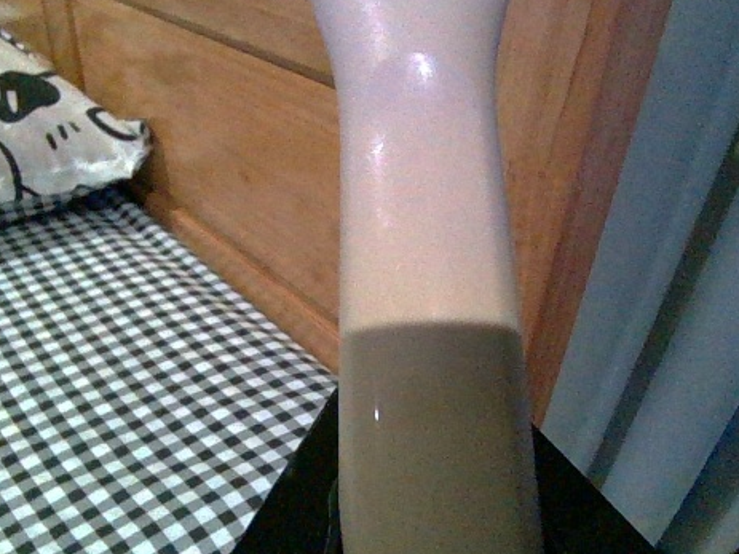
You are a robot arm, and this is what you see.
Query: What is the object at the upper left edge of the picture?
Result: It is a white pillow with a black cartoon face on it.
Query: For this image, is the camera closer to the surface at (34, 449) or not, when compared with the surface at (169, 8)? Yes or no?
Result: yes
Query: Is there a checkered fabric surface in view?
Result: Yes, there is.
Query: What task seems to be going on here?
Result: Possibly holding or moving a glossy object
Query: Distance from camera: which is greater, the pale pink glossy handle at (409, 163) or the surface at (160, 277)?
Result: the surface at (160, 277)
